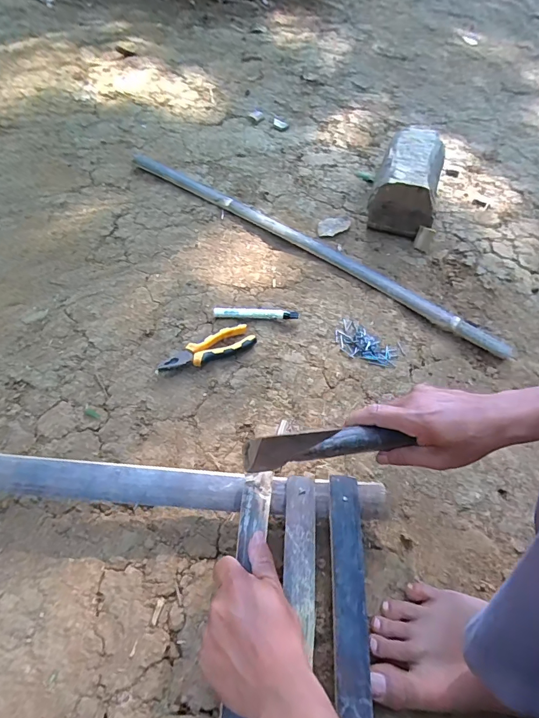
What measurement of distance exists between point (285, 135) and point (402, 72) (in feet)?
2.375

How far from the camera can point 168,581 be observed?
462 mm

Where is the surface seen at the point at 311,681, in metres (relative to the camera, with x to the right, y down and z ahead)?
(0.032, 0.250, 0.325)

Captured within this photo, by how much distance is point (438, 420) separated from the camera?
39.9 cm

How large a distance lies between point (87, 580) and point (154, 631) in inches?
3.73

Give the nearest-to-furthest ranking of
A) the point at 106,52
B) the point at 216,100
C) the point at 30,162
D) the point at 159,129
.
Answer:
the point at 30,162
the point at 159,129
the point at 216,100
the point at 106,52

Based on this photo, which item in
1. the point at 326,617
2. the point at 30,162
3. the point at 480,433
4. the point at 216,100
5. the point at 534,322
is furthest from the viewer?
the point at 216,100

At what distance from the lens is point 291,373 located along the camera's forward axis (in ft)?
2.085

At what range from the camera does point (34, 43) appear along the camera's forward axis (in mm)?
1455

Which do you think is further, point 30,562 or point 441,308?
point 441,308

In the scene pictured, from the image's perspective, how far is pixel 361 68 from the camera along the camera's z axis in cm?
148.1

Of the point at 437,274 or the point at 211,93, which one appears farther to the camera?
the point at 211,93

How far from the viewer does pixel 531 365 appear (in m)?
0.711

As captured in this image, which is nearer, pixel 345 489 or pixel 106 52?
pixel 345 489

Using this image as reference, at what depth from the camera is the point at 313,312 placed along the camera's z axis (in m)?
0.717

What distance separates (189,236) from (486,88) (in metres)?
1.368

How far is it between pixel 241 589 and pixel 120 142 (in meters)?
1.087

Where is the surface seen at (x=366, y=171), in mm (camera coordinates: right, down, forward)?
(247, -480, 1026)

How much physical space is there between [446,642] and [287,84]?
156.4cm

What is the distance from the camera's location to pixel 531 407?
0.392 meters

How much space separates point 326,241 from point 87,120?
81.4 cm

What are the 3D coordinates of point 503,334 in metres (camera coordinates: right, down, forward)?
(0.423, -0.046, 0.740)

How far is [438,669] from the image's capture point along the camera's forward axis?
1.315 feet
